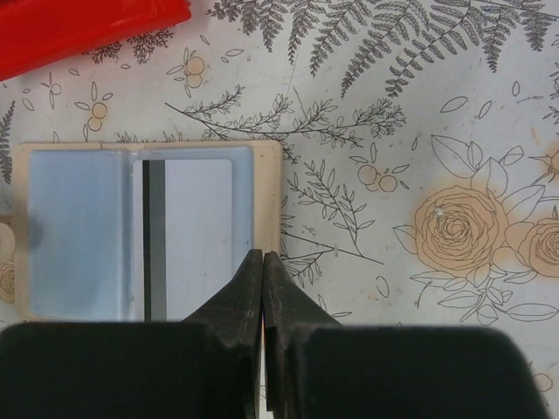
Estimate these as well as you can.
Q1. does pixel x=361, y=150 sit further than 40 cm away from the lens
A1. Nope.

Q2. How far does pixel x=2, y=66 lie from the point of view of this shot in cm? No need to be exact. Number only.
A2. 18

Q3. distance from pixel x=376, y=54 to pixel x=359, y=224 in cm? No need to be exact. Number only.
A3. 8

